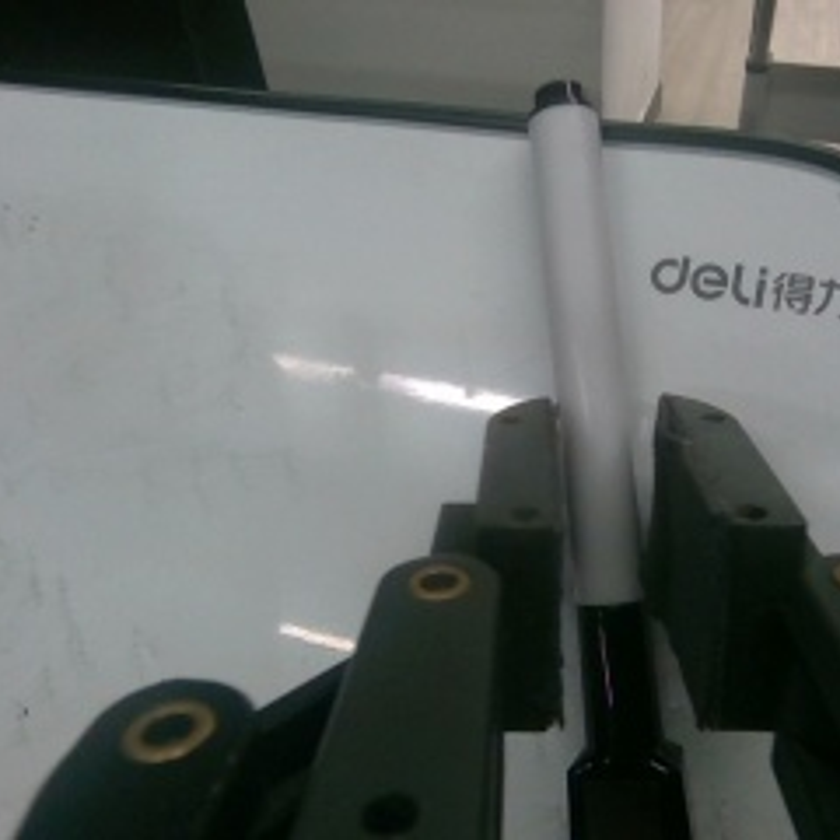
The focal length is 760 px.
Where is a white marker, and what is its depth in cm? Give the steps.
Pixel: (561, 124)
Endpoints: (561, 81), (614, 604)
Span in pixels = √((614 - 561)² + (604 - 81)²) = 526 px
Physical span ≈ 6.7 cm
Depth = focal length · physical span / span in pixels = 760 · 6.7 / 526 = 9.7 cm
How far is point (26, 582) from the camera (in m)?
0.135
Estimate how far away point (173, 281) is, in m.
0.135
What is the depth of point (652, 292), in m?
0.116
